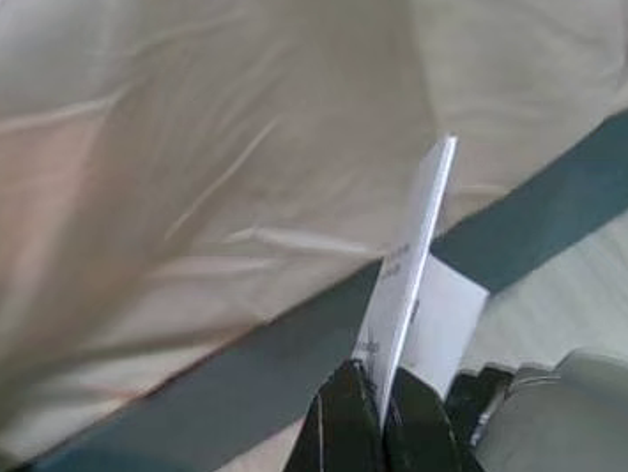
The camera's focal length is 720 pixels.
How distant is point 236,296 from point 264,161? [cm] Answer in JSON. -> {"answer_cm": 8.9}
How much farther from the camera is point 264,161 than point 66,6? [cm] Answer in JSON. -> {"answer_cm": 7.8}
quick q: point 381,124 farther from cam than point 236,296? Answer in JSON. -> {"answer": false}
From this vantage point, how far off is point 0,177? [cm] Answer in JSON. -> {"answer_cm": 24.8}
What is the distance between the camera and point 165,312? [cm] Answer in JSON. -> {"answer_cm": 34.6}
How far do you reckon point 66,6 is from point 0,177? [cm] Answer in JSON. -> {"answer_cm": 6.6}
